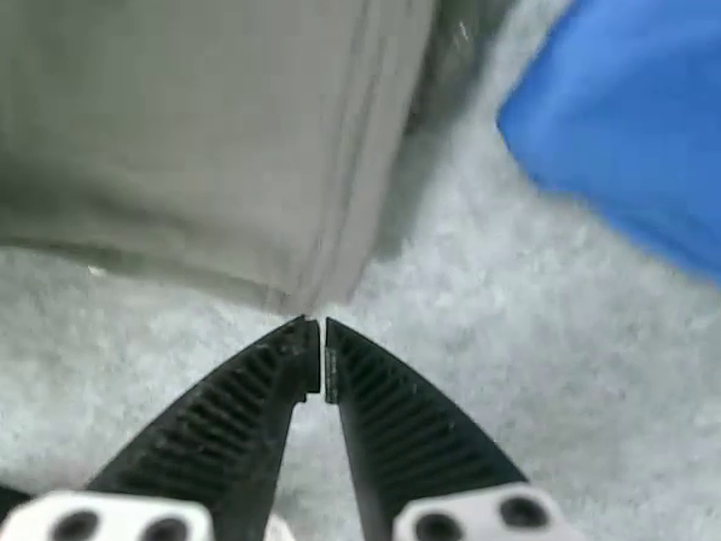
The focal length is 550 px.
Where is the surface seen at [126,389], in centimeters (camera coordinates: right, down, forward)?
(-9.9, 5.0, 23.1)

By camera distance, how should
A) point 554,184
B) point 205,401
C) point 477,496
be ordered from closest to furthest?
point 477,496 → point 205,401 → point 554,184

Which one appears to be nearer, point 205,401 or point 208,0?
point 205,401

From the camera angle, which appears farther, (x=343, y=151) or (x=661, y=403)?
(x=661, y=403)

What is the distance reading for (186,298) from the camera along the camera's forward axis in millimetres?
207

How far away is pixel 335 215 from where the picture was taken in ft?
0.606

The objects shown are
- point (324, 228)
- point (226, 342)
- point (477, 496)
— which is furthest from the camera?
point (226, 342)

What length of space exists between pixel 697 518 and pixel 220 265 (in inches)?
9.49

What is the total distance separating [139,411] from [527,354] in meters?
0.163

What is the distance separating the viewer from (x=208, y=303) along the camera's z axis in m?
0.207

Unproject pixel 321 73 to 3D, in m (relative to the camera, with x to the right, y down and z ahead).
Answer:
(-0.012, -0.059, 0.164)

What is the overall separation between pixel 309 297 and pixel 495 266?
0.222 ft

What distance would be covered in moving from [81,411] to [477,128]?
0.660 feet

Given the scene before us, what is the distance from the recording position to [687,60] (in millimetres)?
137

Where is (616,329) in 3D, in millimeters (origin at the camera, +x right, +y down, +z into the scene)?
(94, 22, 205)

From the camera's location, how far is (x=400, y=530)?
75 mm

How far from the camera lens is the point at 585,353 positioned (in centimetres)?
21.1

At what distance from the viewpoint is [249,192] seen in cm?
18.4

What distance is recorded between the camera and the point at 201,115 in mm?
172

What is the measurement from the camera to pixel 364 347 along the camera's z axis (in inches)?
4.86

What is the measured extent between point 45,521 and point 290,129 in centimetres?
12.8

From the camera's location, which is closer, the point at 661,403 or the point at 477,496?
the point at 477,496

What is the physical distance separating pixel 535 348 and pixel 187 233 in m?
0.136
